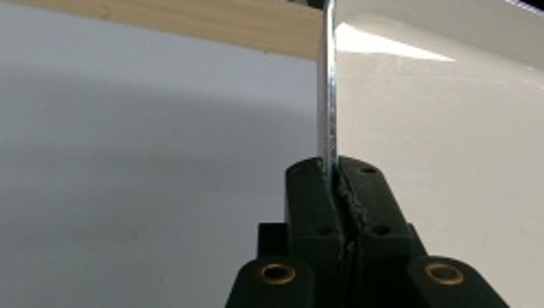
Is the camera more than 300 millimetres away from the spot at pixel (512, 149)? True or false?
false
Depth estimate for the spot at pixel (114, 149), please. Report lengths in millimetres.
258 millimetres
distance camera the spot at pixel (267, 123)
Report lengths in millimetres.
330 millimetres
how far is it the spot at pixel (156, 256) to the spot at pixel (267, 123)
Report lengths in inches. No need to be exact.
5 inches
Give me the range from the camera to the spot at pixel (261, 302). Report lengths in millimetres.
62 millimetres
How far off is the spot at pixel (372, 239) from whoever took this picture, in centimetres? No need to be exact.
7 centimetres
